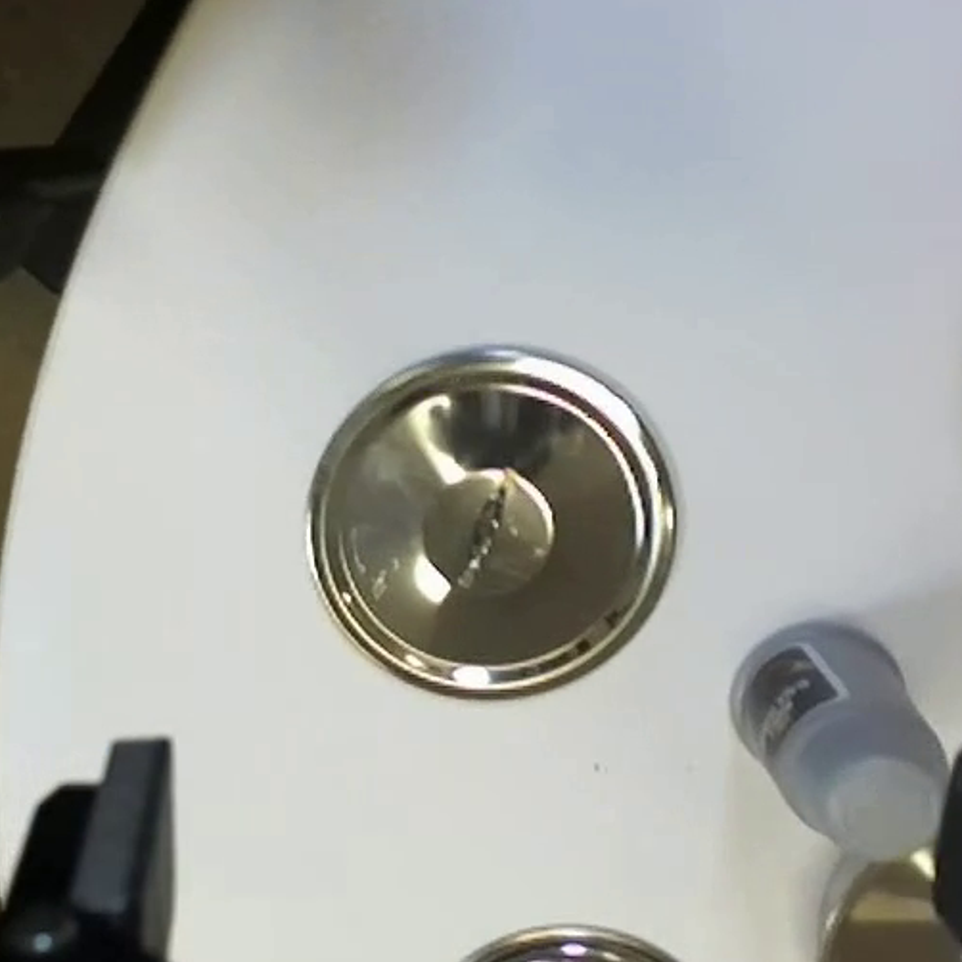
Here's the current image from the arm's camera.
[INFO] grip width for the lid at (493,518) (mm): 99
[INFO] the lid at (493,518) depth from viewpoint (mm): 387
